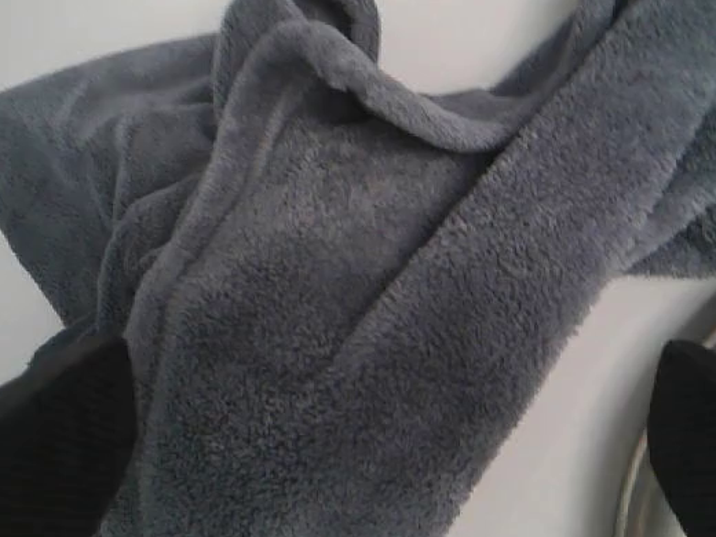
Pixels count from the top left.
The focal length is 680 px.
How much distance separates the camera from pixel <332, 17>?
~26.3cm
Which is at less depth: pixel <48, 65> or pixel <424, 450>?
pixel <424, 450>
Who's farther from the camera here, pixel <696, 382> or pixel <336, 343>?
pixel <336, 343>
which is nearer, pixel <653, 70> or pixel <80, 422>
pixel <80, 422>
How far do you reckon pixel <696, 382> is from pixel <332, 17>?
~21.0cm
